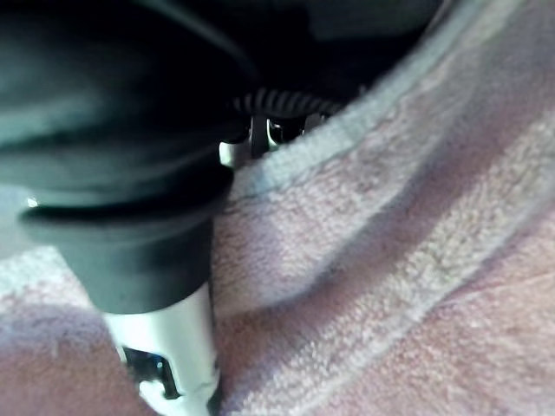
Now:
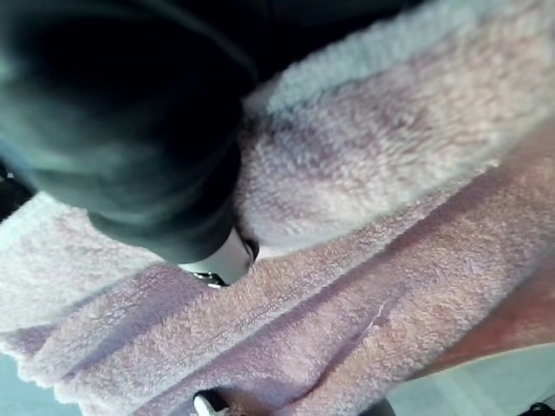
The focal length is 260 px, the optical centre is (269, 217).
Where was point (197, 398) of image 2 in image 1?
out of view
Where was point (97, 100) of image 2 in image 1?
on the gripper
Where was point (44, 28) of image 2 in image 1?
on the gripper
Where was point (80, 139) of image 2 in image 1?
on the gripper
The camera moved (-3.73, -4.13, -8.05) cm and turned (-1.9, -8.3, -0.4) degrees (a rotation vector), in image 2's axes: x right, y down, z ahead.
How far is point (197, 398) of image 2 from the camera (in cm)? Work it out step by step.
Match in image 1: out of view, so can't triangulate
Depth ≈ 14.3 cm
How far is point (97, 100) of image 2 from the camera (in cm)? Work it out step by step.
Match in image 1: it moves with the camera, so can't triangulate
Depth ≈ 3.8 cm
